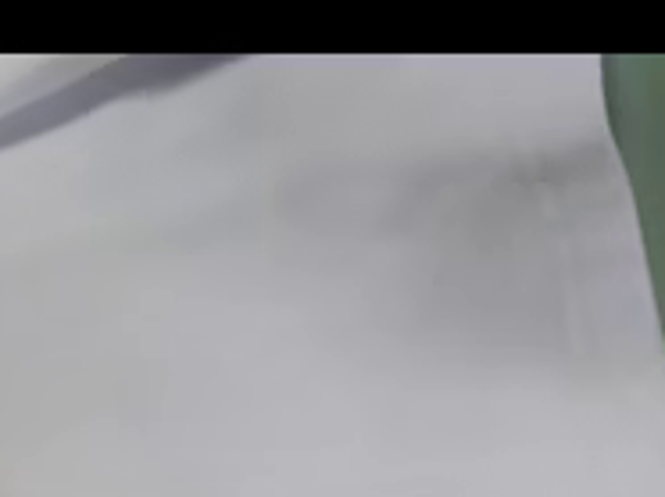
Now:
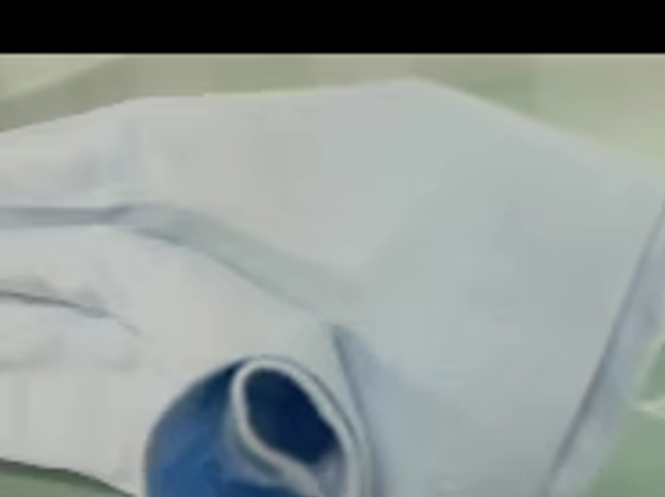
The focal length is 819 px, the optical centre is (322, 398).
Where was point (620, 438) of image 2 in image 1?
out of view
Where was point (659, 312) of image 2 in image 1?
out of view
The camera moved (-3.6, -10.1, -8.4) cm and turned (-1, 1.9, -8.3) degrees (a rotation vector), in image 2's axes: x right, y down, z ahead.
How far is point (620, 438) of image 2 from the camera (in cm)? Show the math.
Same point in image 1: out of view, so can't triangulate
Depth: about 25.7 cm
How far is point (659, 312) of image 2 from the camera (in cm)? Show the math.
Same point in image 1: out of view, so can't triangulate
Depth: about 24.0 cm
